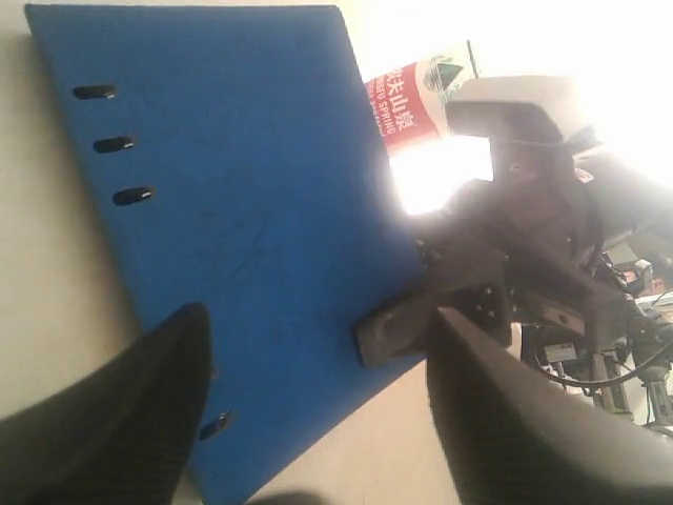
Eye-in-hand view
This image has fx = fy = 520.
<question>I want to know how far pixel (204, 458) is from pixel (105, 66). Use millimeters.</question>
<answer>150 mm</answer>
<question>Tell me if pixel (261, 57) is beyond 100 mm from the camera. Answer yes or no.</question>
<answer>yes</answer>
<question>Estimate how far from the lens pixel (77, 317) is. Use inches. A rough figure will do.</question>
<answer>7 in</answer>
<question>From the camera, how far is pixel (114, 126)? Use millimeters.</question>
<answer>193 mm</answer>
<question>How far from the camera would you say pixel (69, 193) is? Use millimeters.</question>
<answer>189 mm</answer>
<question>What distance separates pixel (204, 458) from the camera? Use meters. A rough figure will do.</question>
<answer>0.19 m</answer>
